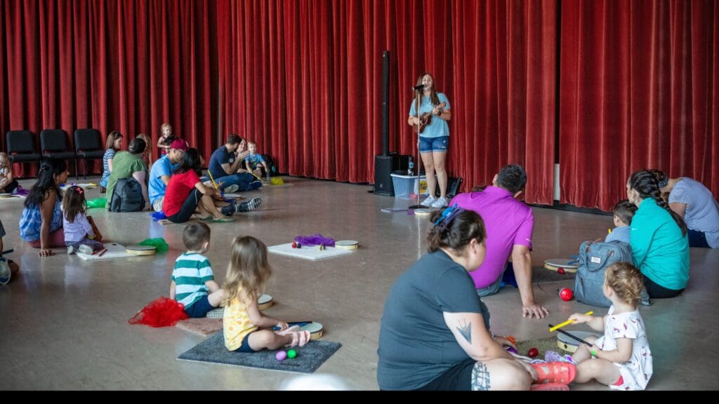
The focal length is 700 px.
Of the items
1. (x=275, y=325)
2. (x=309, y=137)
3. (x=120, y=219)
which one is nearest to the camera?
(x=275, y=325)

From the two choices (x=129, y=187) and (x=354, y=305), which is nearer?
(x=354, y=305)

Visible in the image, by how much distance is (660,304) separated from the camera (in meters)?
4.11

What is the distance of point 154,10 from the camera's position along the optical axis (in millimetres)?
12656

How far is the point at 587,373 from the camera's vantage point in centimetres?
281

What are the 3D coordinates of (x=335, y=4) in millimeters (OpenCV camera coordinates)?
(-356, -2991, 10602)

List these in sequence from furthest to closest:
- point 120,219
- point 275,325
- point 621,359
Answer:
point 120,219 → point 275,325 → point 621,359

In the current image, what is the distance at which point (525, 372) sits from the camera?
248 cm

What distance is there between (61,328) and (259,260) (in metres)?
1.24

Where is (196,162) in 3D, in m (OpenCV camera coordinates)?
(-1.67, -0.40, 7.15)

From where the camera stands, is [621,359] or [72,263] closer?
[621,359]

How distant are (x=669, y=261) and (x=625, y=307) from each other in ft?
4.62

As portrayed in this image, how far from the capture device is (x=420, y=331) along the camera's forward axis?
239cm

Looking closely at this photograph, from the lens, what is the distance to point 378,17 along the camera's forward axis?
9.88m

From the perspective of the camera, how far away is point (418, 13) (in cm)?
933

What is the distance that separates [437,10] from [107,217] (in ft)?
15.6

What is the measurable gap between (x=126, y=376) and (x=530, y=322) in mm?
2078

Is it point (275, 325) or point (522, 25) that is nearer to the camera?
point (275, 325)

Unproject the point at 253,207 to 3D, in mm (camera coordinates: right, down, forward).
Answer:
(-1209, 60, 8016)

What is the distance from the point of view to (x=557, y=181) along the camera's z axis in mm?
7910

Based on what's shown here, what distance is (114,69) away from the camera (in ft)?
40.7

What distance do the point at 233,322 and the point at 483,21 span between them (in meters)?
6.13

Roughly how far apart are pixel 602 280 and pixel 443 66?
542 cm
